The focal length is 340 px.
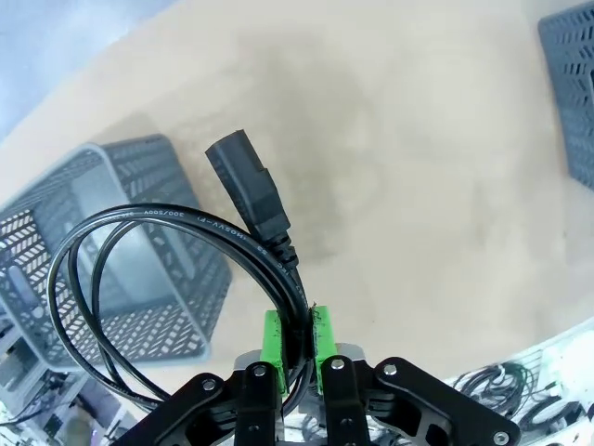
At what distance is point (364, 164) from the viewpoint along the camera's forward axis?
33.7 cm

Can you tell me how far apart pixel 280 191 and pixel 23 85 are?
1518 millimetres

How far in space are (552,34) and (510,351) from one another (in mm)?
441

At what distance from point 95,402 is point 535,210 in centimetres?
293.8

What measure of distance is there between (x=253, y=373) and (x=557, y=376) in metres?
0.858

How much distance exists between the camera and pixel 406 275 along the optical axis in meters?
0.384

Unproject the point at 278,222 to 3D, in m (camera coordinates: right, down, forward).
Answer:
(-0.007, -0.002, 0.128)

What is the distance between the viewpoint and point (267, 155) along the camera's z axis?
0.344 m

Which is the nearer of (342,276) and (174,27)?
(174,27)

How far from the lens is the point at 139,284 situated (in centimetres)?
42.6

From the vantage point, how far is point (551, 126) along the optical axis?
0.292 meters

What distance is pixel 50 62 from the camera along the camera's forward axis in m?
0.998

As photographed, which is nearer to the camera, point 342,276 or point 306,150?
point 306,150

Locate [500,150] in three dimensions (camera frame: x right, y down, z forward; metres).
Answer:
(0.223, -0.083, 0.313)

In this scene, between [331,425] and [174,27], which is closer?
[331,425]

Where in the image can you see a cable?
[96,286]

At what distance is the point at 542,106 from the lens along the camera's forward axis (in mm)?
285

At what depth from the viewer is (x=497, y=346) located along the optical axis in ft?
1.369
